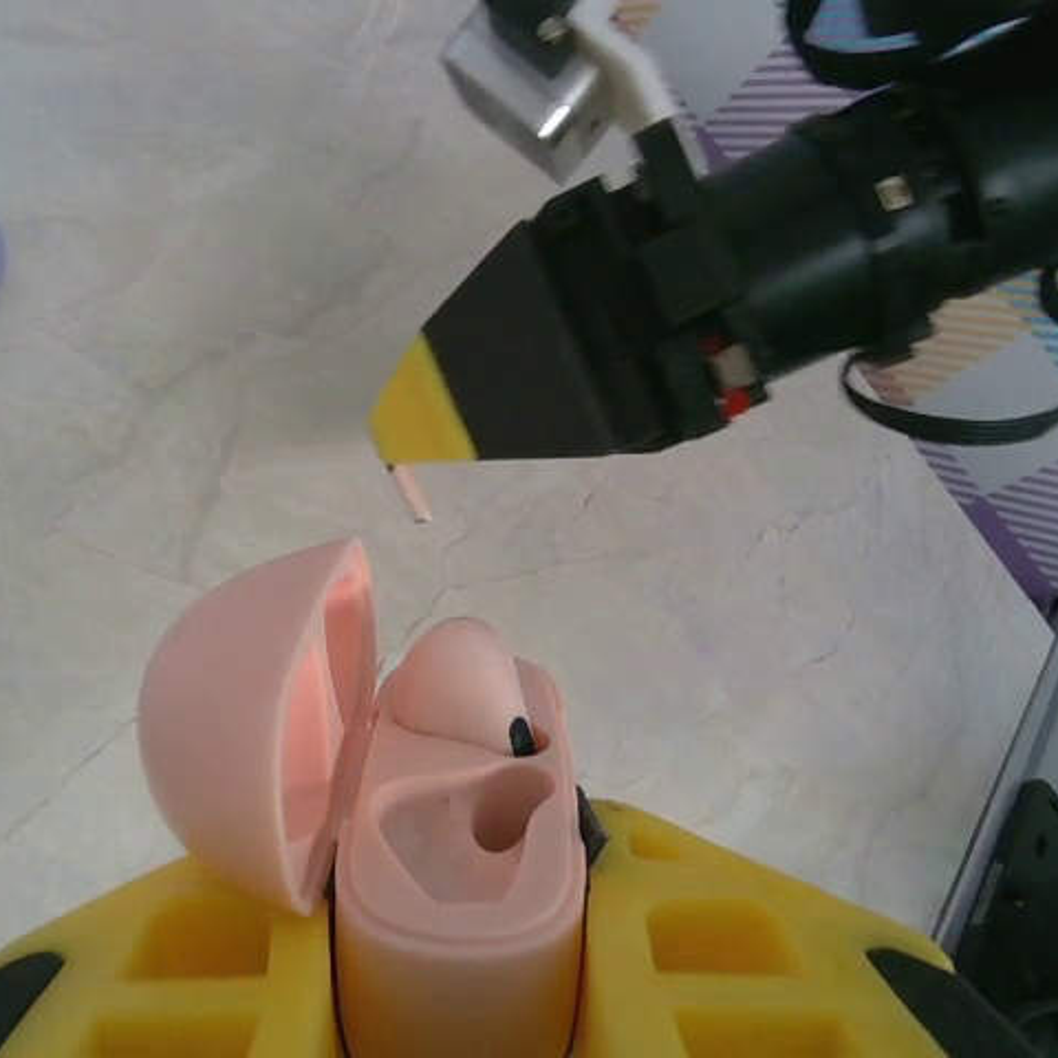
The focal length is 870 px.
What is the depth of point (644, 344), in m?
0.197
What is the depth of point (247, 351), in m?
0.326
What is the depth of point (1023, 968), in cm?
37.7
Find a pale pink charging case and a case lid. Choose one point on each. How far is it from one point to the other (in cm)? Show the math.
Pale pink charging case: pixel (283, 772), depth ~ 6.1 cm
Case lid: pixel (258, 682), depth ~ 6.4 cm
Gap in the image plane ~ 0.6 cm
Depth gap = 6.4 - 6.1 = 0.3 cm
Total distance = sqrt(gap in the image plane**2 + depth gap**2) = sqrt(0.6**2 + 0.3**2) = 0.7 cm
